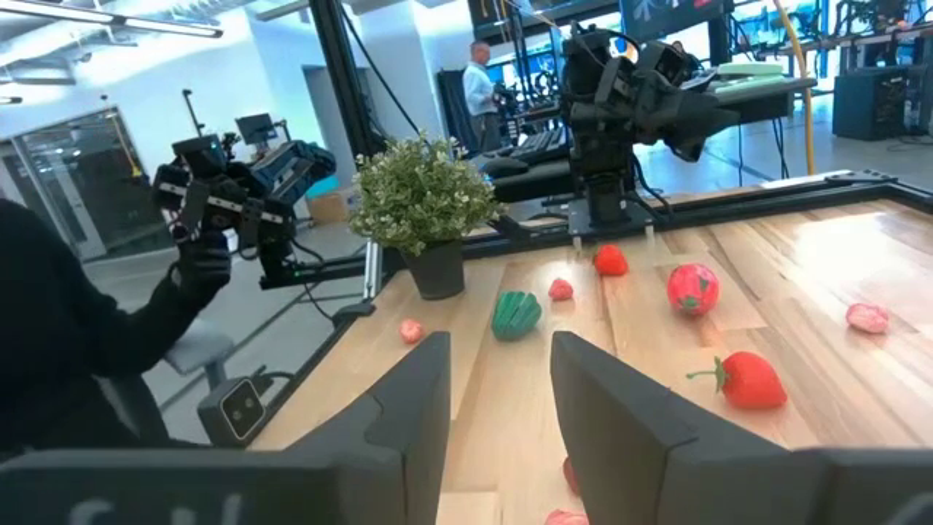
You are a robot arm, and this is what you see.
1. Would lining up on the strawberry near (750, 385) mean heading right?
yep
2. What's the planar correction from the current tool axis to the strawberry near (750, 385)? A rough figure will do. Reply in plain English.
Go 7 in right and 5 in down.
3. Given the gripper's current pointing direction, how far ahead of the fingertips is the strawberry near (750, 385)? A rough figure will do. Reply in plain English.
7 in forward.
